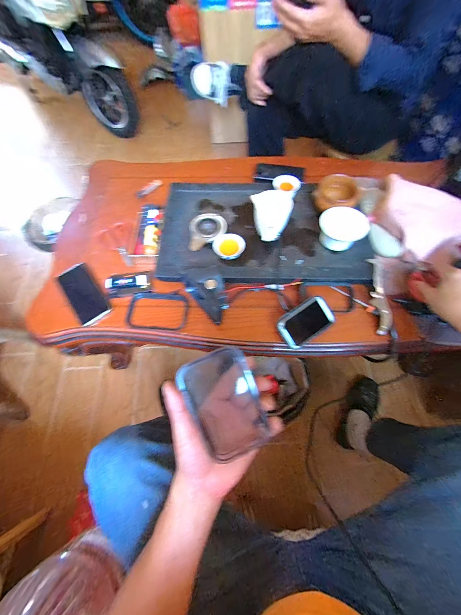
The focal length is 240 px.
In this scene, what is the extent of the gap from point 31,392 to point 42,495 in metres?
0.369

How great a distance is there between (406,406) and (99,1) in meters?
2.988

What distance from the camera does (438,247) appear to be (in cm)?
54.6

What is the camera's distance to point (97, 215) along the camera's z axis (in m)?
0.681

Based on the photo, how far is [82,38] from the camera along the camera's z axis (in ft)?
3.748

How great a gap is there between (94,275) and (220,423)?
503 millimetres

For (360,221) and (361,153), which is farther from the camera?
(361,153)

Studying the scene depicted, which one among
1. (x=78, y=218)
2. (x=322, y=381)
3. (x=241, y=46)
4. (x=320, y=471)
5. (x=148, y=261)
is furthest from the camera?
(x=241, y=46)

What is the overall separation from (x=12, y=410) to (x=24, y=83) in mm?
2283

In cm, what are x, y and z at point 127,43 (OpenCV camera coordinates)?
(-75.8, -193.2, 172.5)

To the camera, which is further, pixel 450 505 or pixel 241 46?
pixel 241 46

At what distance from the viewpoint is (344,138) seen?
2.979 feet

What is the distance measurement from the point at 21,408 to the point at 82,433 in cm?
26.1

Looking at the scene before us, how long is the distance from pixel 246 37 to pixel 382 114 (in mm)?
909

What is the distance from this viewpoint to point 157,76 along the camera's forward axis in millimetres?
1749

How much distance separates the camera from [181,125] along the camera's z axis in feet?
4.854

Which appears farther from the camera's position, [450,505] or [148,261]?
[148,261]

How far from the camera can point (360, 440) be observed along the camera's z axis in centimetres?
70.7

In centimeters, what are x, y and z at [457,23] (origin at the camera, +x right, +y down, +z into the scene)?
(87.5, -109.3, 90.6)

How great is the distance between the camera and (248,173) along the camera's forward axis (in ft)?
2.234

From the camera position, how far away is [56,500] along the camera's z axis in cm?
79.2

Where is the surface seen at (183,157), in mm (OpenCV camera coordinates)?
(-298, -957, 1506)

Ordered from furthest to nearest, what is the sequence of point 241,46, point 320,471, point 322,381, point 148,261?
point 241,46, point 322,381, point 320,471, point 148,261
